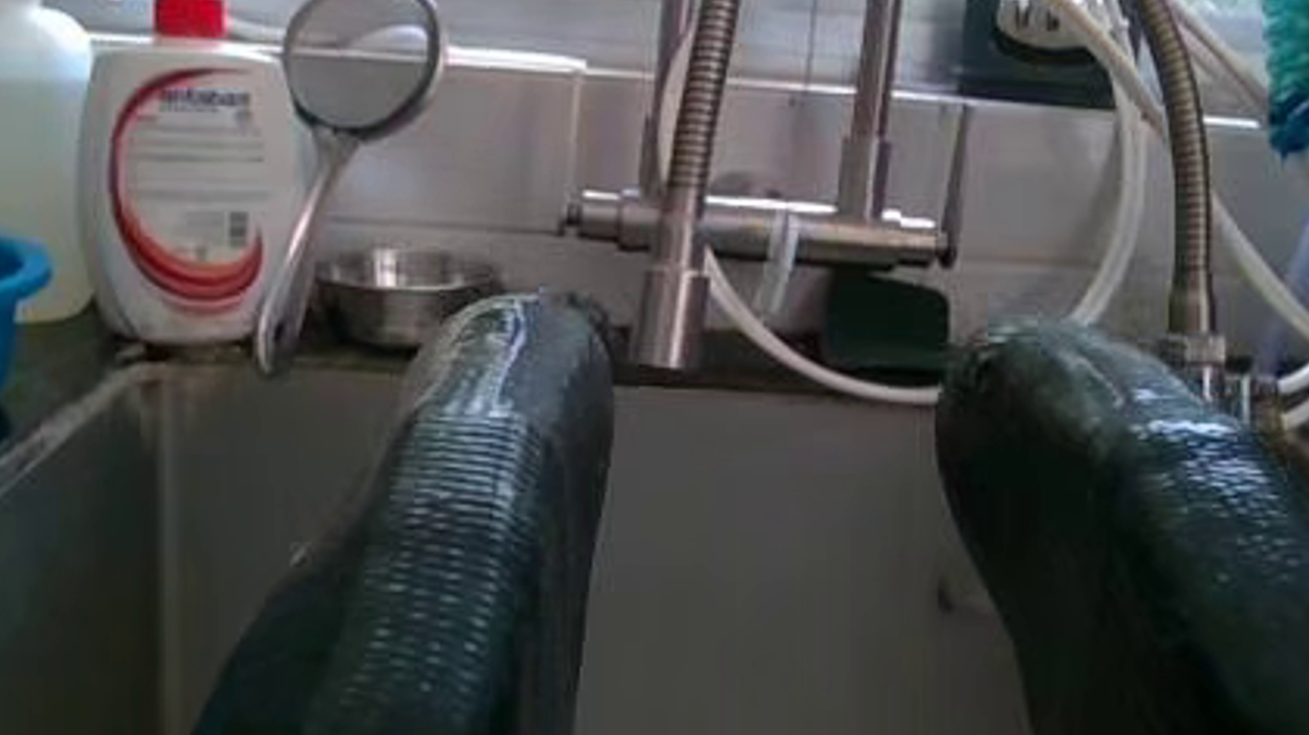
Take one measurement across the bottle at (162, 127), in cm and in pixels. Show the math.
Real size ≈ 8.7 cm
Endpoints: (85, 127), (300, 127)
Size in pixels = 300 - 85 = 215 px
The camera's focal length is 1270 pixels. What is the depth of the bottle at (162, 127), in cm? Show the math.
Depth = focal length × real size / size in pixels = 1270 × 8.7 / 215 = 51.4 cm
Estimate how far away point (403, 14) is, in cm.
58.7
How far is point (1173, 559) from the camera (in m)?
0.066
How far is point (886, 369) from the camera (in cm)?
58.9
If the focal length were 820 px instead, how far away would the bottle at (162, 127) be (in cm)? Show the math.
Depth = focal length × real size / size in pixels = 820 × 8.7 / 215 = 33.2 cm
